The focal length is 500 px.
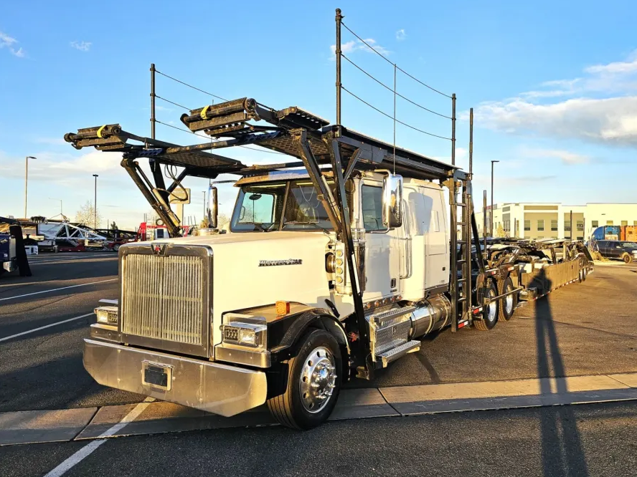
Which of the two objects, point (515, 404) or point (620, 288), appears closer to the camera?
point (515, 404)

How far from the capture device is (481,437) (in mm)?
4322

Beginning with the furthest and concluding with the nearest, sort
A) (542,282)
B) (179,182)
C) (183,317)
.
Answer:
(542,282), (179,182), (183,317)

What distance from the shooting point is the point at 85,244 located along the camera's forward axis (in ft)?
128

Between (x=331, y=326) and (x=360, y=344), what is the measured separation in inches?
27.4

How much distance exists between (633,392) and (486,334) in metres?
3.24

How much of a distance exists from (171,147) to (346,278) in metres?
2.52

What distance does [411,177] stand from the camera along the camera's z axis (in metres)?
7.20

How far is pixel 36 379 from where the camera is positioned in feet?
20.2

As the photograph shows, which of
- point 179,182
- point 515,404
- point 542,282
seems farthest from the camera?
point 542,282

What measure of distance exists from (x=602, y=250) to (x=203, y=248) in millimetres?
34742

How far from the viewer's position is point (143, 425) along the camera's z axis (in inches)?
183

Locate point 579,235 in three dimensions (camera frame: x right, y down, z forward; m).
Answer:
(38.79, -0.38, 73.45)

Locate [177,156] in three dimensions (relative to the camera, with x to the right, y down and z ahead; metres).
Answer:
(-1.68, -0.98, 6.03)

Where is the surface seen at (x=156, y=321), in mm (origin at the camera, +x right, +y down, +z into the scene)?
(-1411, 727, 4482)

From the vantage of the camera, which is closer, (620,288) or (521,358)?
(521,358)

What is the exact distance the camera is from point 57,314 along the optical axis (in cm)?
1061

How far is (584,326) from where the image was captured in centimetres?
945

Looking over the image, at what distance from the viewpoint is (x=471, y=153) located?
31.6 feet

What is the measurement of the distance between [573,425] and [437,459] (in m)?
1.55

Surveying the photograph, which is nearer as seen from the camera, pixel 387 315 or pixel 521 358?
pixel 387 315

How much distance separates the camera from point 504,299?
32.2ft

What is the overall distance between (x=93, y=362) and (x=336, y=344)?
2230mm
